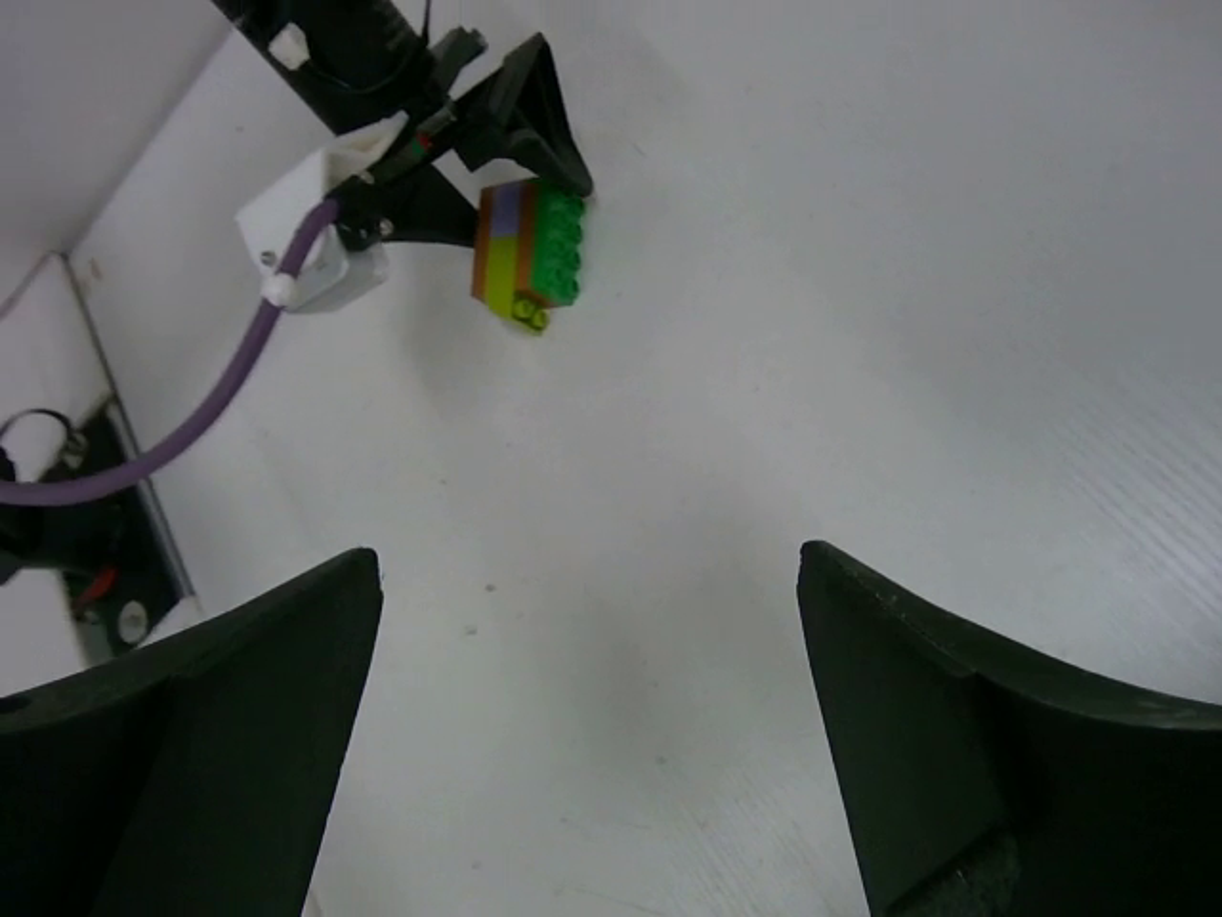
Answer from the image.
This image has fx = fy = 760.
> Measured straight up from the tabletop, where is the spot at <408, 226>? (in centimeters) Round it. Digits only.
8
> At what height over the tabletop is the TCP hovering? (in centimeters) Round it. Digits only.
21
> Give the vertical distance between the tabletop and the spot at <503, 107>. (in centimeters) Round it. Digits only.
12
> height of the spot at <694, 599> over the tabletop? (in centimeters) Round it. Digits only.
0
